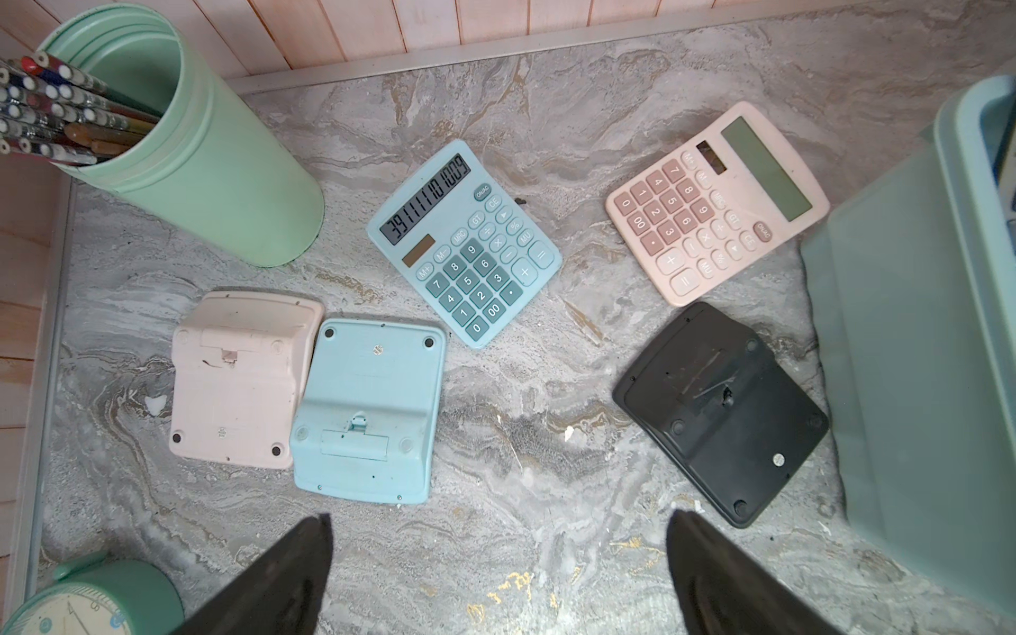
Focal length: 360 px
Tell me the width of the blue calculator at column 453, row 232 in the real world.
14.4 centimetres

Do you think the mint-green cup at column 209, row 173 or the blue calculator at column 453, row 232 is closer to the camera?
The mint-green cup

Please identify which of the pink calculator at column 728, row 197 and the light teal storage box at column 908, row 259 is nearest the camera.
The light teal storage box

